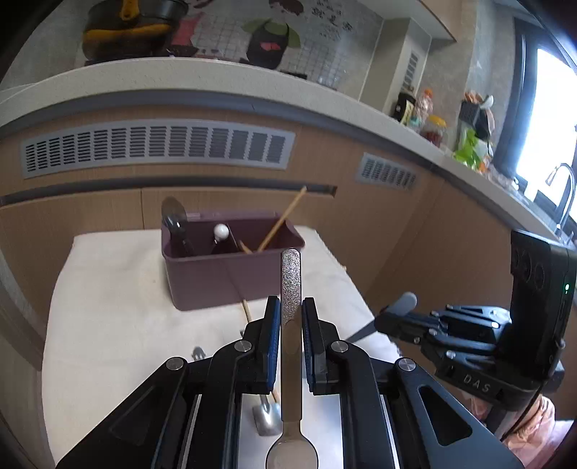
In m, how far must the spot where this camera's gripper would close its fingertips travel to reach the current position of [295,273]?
0.018

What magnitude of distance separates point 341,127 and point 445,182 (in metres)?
0.469

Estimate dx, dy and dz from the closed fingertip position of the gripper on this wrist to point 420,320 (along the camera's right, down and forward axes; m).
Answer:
(0.106, 0.027, 0.019)

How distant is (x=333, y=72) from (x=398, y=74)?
31.4 centimetres

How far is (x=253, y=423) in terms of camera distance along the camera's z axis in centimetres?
18.7

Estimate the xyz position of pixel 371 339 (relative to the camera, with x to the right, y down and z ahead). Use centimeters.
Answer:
(13.3, 15.5, 31.9)

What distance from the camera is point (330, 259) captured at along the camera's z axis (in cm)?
46.4

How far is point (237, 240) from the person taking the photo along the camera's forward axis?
0.334 metres

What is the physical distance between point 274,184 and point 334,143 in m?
0.163

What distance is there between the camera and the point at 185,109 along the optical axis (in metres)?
0.292

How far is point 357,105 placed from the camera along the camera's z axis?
1.247ft

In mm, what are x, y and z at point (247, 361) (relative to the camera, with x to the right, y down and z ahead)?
(-16, 45, 75)

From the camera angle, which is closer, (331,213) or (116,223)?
(116,223)

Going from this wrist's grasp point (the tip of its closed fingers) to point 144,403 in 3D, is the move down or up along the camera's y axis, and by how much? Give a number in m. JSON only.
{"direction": "down", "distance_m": 0.017}

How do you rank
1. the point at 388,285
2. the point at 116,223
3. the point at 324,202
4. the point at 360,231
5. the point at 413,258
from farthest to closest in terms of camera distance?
the point at 388,285, the point at 413,258, the point at 360,231, the point at 324,202, the point at 116,223

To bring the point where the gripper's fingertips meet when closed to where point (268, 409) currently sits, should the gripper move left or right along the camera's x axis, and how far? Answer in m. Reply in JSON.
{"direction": "left", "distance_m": 0.024}

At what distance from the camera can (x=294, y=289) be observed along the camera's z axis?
0.402 feet

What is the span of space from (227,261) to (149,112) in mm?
286

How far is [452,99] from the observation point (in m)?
0.649

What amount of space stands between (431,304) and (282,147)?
741 millimetres

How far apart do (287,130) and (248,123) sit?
3.12 inches

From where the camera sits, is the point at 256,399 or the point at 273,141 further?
the point at 273,141

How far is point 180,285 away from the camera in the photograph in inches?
9.73

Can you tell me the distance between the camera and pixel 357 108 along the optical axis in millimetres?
383

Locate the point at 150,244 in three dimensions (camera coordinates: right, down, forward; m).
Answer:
(-0.263, 0.001, 0.361)

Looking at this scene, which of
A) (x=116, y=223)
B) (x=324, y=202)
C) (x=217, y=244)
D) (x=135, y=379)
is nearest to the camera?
(x=135, y=379)

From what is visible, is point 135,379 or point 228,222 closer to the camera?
point 135,379
